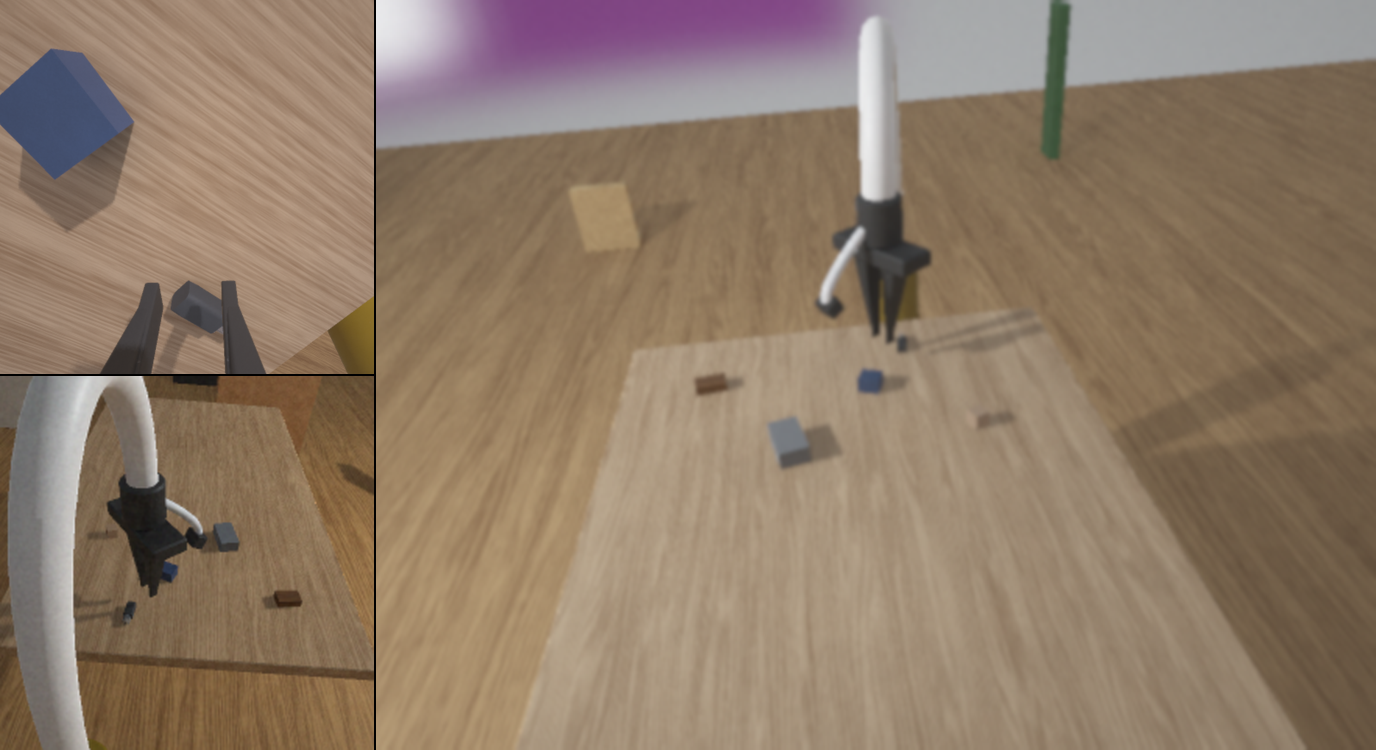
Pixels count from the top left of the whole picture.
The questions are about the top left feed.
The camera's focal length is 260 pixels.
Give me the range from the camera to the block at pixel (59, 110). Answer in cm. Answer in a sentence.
The estimated depth of the block at pixel (59, 110) from the camera is 8.9 centimetres.

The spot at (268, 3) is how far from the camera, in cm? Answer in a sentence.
The z-distance from the camera to the spot at (268, 3) is 9.2 centimetres.

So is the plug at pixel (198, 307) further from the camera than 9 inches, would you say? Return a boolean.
False

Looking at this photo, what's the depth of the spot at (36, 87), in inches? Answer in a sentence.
The distance between the lens and the spot at (36, 87) is 3.4 inches.

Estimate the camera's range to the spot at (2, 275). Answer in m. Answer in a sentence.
Seen from the camera, the spot at (2, 275) lies at a depth of 0.148 metres.

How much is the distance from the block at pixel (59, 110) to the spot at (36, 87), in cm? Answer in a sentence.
Taking depth into account, the block at pixel (59, 110) and the spot at (36, 87) are 0.9 centimetres apart.

